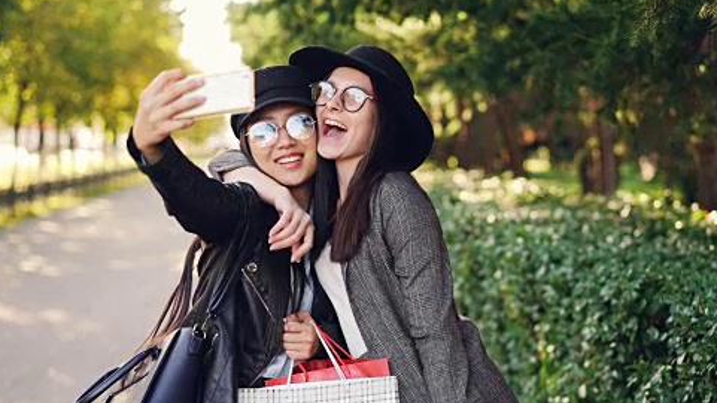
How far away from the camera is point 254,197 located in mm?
3383

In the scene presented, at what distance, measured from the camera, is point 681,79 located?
6886mm

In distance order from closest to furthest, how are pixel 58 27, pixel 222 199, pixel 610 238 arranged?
pixel 222 199
pixel 610 238
pixel 58 27

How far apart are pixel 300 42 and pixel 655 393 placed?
698cm

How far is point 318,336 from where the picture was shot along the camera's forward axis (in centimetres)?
334

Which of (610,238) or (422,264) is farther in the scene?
(610,238)

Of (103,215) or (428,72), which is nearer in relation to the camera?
(428,72)

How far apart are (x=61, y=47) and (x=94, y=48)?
2080 millimetres

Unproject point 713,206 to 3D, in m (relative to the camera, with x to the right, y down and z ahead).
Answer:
(4.06, 0.06, 15.27)

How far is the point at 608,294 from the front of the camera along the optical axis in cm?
573

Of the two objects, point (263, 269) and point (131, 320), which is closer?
point (263, 269)

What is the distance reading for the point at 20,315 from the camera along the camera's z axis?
14682mm

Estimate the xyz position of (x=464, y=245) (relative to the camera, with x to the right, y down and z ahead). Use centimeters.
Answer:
(80, 33, 1013)

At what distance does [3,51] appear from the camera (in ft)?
104

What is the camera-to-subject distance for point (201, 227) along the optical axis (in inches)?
127

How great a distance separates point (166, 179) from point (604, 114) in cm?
490

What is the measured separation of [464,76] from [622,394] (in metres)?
4.20

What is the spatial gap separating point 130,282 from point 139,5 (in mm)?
25849

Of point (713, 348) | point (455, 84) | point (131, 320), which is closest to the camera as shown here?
point (713, 348)

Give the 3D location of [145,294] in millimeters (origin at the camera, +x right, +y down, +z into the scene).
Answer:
(-2662, 1164, 16783)

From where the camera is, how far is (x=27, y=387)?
10.5 meters

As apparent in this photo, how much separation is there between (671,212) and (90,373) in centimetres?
492

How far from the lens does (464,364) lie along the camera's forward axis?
10.8ft
